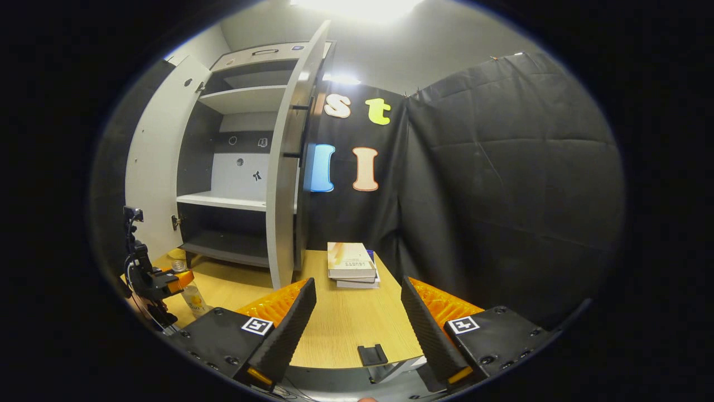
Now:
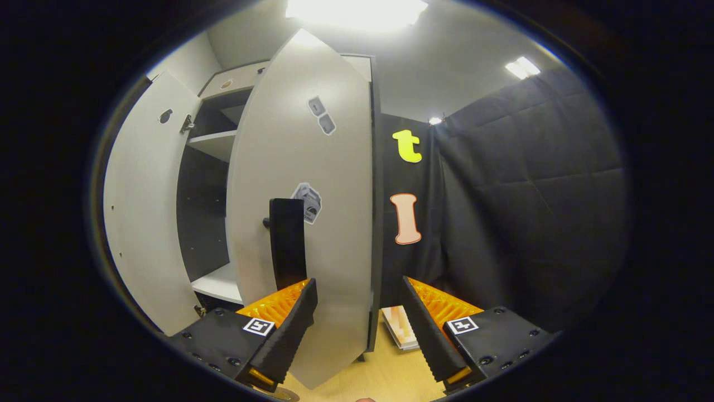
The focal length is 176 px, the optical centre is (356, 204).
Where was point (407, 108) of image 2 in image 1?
[387, 81]
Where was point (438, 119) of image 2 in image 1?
[413, 92]
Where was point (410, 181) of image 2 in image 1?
[375, 139]
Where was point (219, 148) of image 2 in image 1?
[218, 103]
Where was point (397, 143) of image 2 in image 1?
[368, 107]
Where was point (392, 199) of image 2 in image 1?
[355, 150]
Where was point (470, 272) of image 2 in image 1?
[420, 225]
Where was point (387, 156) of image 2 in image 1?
[356, 116]
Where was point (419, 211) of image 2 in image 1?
[379, 165]
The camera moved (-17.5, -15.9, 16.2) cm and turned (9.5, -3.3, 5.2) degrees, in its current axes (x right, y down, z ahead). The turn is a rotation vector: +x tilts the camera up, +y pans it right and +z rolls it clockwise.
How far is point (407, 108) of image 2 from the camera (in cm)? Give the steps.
Match in image 1: (387, 81)
Lens distortion: too large to triangulate
Depth by eye ≈ 124.2 cm
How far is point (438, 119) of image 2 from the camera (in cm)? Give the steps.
Match in image 1: (413, 92)
Lens distortion: too large to triangulate
Depth by eye ≈ 111.7 cm
